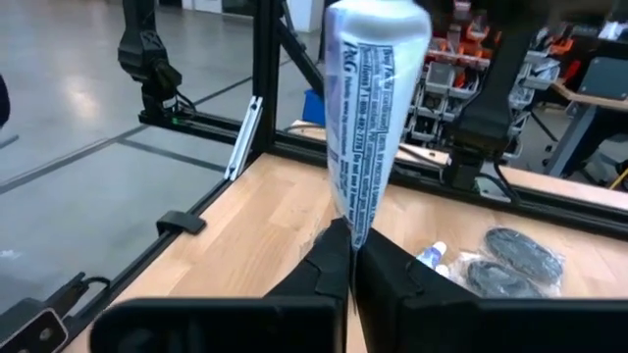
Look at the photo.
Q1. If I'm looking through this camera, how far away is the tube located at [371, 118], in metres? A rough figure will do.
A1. Seen from the camera, the tube located at [371, 118] lies at a depth of 0.08 metres.

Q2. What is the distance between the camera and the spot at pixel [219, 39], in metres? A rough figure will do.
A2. In this image, the depth of the spot at pixel [219, 39] is roughly 4.97 metres.

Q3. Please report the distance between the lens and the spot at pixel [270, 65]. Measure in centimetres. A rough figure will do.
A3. From where the picture was taken, the spot at pixel [270, 65] is about 53 centimetres away.

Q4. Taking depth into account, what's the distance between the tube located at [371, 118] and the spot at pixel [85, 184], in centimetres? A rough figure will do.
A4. Measured point to point, the tube located at [371, 118] and the spot at pixel [85, 184] are 214 centimetres apart.

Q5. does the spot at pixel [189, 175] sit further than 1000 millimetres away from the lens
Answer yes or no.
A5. Yes.

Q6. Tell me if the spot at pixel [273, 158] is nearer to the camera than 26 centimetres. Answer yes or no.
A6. No.

